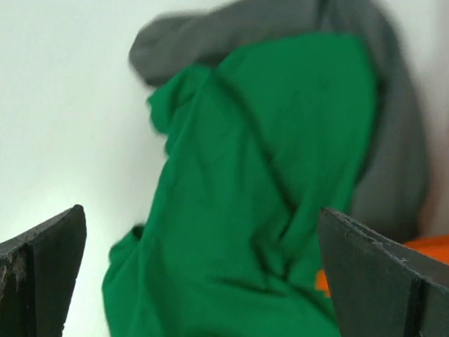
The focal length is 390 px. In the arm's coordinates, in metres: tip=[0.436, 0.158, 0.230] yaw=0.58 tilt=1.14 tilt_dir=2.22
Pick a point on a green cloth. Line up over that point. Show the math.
Green cloth: at (217, 309)
Going straight down, the gripper lands at: (234, 244)
Error right in the image ≈ -0.018 m
Error up in the image ≈ -0.055 m
Image right, in the arm's axes = (cos(yaw), sin(yaw)) = (cos(0.58), sin(0.58)) = (0.836, 0.548)
Image up, in the arm's axes = (-sin(yaw), cos(yaw)) = (-0.548, 0.836)
Move = error right × image right + error up × image up = -0.018 × (0.836, 0.548) + (-0.055) × (-0.548, 0.836) = (0.015, -0.056) m
New position = tip + move = (0.436, 0.158) + (0.015, -0.056) = (0.451, 0.102) m
Length of the move = √(0.015² + (-0.056)²) = 0.058 m
Lined up already (within 0.02 m)? 0.058 ≥ 0.02, so no
